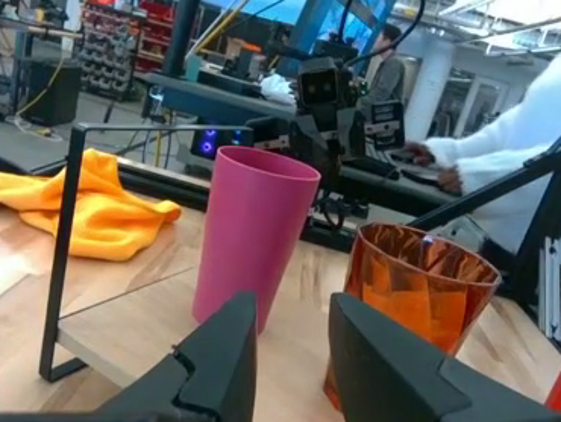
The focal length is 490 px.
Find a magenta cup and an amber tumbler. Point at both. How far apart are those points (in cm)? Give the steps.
Magenta cup: pixel (264, 184), depth ≈ 32.7 cm
Amber tumbler: pixel (425, 281), depth ≈ 27.7 cm
Difference in the image plane ≈ 10.7 cm
Depth difference = 32.7 − 27.7 = 5.0 cm
Total distance = √(difference in the image plane² + depth difference²) = √(10.7² + 5.0²) = 11.8 cm
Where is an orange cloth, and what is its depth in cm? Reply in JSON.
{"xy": [119, 220], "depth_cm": 58.9}
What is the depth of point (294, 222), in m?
0.35
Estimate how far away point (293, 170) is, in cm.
37.9
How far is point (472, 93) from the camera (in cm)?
477.6
